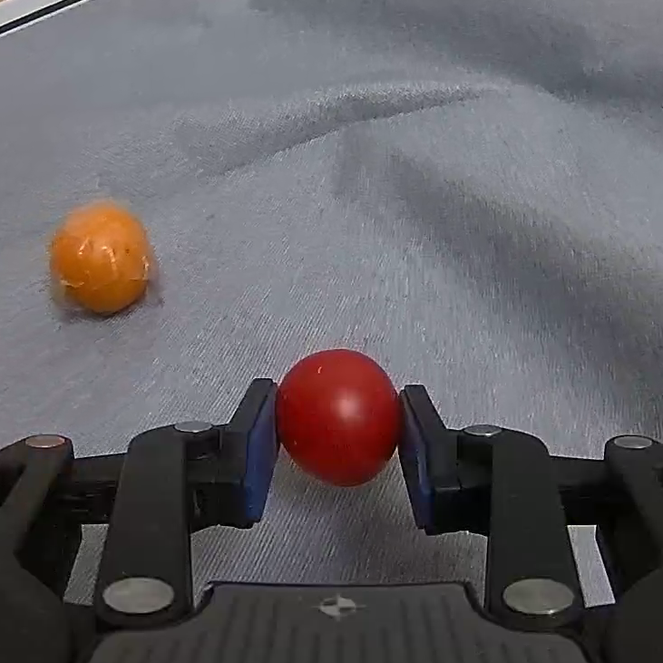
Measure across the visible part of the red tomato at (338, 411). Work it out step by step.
Physical size: about 2.7 cm
Endpoints: (338, 349), (338, 485)
Apparent size = 485 - 349 = 136 px
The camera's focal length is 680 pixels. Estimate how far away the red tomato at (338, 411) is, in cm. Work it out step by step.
Distance = focal length * physical size / apparent size = 680 * 2.7 / 136 = 13.5 cm
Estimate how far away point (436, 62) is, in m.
0.331
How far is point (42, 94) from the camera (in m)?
0.341
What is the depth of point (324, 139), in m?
0.294
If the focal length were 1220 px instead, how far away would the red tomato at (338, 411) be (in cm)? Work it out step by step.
Distance = focal length * physical size / apparent size = 1220 * 2.7 / 136 = 24.2 cm
